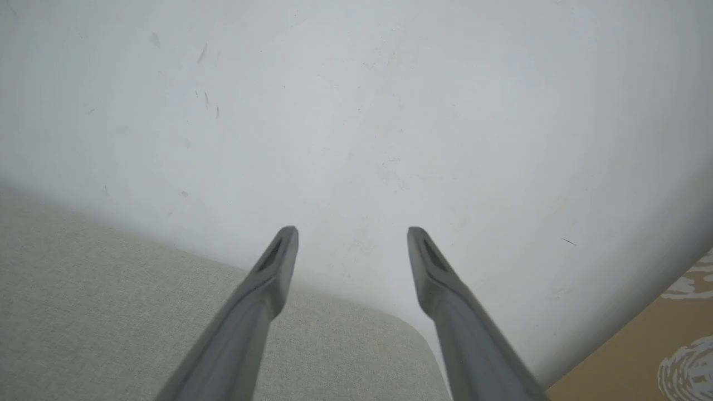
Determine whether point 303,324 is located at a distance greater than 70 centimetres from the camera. No
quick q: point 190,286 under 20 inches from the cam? Yes
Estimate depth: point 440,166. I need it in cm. About 44 centimetres
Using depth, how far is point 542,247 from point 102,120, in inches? About 30 inches
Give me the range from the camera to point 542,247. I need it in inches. About 20 inches
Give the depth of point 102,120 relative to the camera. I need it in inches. About 16 inches
